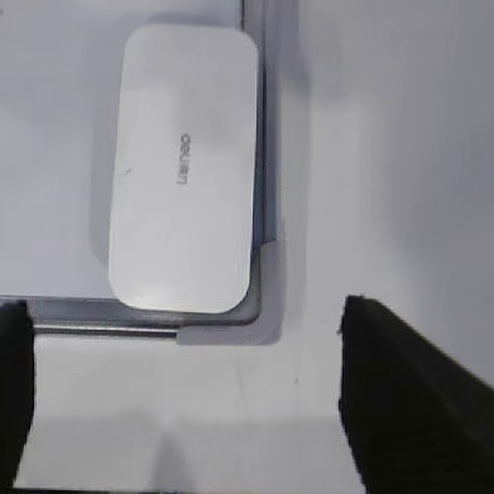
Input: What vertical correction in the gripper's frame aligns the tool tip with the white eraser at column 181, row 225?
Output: Down: 1.6 in
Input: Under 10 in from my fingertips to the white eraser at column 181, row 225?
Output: Yes
